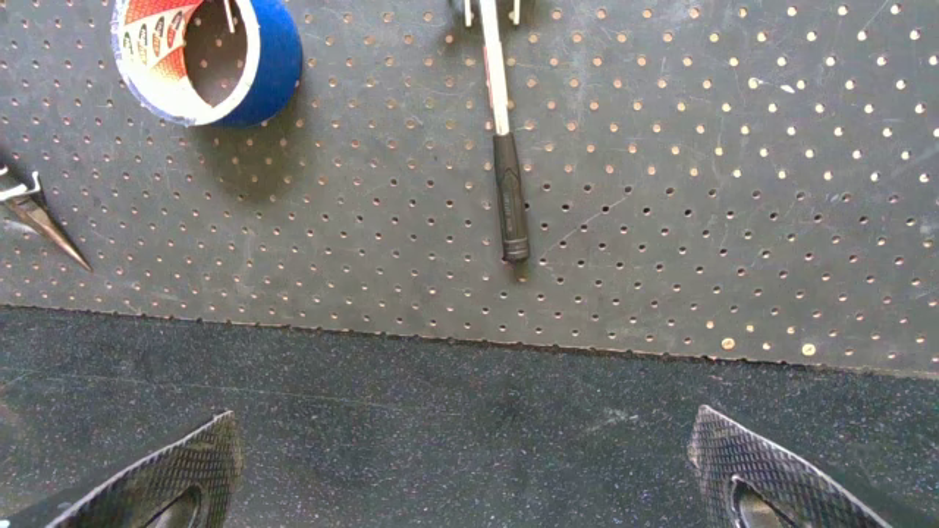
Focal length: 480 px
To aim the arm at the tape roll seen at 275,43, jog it 11.7 cm to the left and 5.8 cm up.
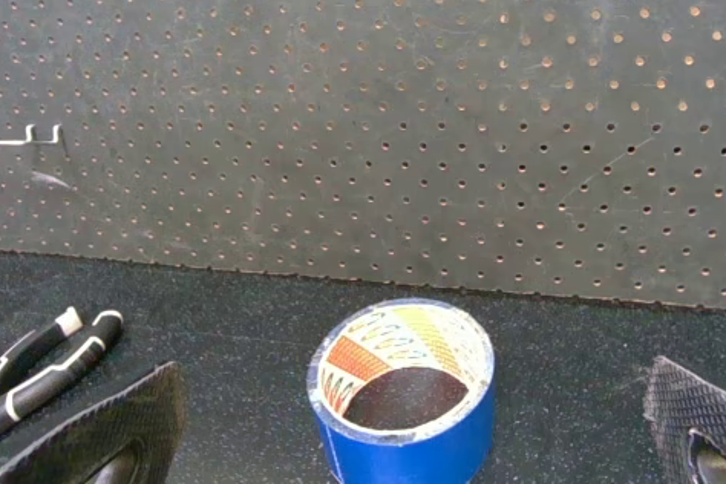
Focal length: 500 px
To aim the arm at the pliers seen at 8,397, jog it 23.6 cm to the left and 15.4 cm down.
